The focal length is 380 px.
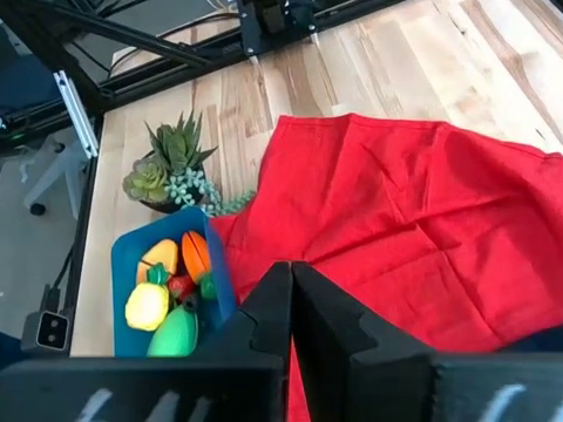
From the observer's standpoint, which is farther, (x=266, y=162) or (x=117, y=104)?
(x=117, y=104)

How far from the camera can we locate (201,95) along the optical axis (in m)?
0.66

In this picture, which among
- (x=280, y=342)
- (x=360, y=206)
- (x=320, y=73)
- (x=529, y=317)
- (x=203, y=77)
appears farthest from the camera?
(x=203, y=77)

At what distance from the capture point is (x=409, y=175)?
462 mm

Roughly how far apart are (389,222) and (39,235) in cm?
188.0

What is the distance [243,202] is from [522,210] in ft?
1.03

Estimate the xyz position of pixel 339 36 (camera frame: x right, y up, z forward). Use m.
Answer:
(0.094, 0.285, 0.628)

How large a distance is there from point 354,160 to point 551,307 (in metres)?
0.26

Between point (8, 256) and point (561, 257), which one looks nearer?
point (561, 257)

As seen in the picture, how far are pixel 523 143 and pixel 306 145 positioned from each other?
0.26 m

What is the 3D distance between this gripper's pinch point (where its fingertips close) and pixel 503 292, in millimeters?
339

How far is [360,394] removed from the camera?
2.14 inches

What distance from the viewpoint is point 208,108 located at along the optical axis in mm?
634

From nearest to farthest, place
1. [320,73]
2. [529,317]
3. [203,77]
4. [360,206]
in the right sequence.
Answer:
[529,317]
[360,206]
[320,73]
[203,77]

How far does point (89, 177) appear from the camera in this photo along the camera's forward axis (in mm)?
635

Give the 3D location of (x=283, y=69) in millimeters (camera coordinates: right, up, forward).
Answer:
(2, 232, 626)

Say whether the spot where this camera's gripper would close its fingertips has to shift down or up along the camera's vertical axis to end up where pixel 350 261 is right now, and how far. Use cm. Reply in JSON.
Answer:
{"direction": "down", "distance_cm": 3.7}

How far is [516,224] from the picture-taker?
0.40 m

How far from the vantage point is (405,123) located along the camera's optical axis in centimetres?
50.4

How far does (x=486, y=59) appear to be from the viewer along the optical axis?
52.2 cm

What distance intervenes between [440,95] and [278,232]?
0.28 m

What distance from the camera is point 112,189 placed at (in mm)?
602

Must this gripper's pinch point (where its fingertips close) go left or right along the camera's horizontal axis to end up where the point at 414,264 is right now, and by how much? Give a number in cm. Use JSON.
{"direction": "right", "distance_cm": 13.4}

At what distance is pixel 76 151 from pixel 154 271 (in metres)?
1.60

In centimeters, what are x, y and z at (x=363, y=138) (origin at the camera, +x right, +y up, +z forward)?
(10.6, 9.5, 50.8)

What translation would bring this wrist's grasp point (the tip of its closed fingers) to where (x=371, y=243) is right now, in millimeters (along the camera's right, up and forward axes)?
(94, -17, 316)

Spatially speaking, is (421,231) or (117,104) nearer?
(421,231)
